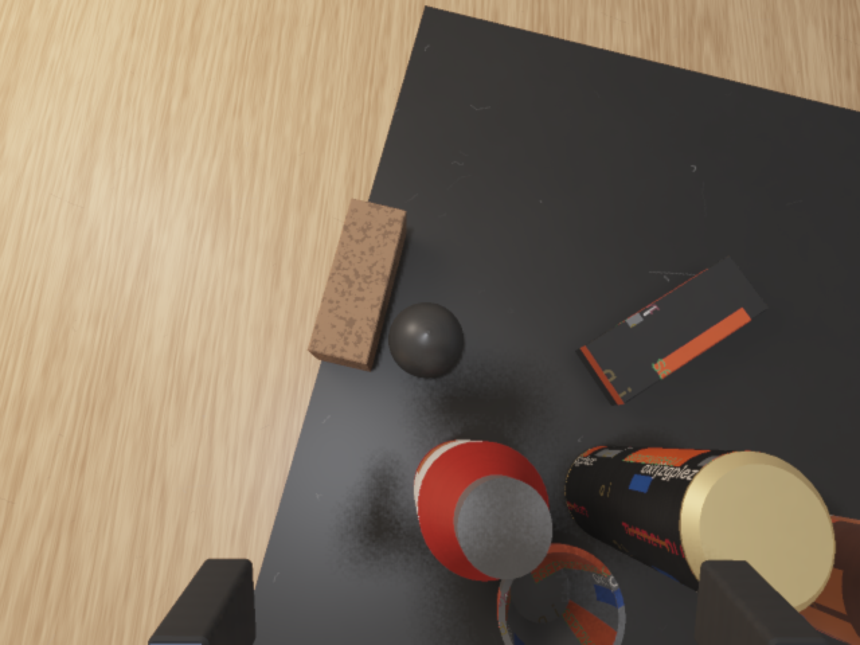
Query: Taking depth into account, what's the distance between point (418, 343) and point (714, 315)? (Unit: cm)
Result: 18 cm.
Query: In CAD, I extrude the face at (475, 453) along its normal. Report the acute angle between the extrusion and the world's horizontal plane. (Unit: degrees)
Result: 25°.
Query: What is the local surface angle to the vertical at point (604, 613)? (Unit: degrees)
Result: 12°.
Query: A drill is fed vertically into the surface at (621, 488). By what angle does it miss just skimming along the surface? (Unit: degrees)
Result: 0°.
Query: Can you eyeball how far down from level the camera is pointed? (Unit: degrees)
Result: 77°.
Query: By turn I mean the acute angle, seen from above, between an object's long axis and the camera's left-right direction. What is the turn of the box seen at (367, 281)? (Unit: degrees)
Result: 77°.
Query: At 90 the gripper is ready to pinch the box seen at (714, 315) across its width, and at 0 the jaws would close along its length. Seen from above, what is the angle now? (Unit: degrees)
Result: 32°.
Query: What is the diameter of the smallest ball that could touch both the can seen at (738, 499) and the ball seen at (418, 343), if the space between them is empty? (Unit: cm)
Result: 9 cm.
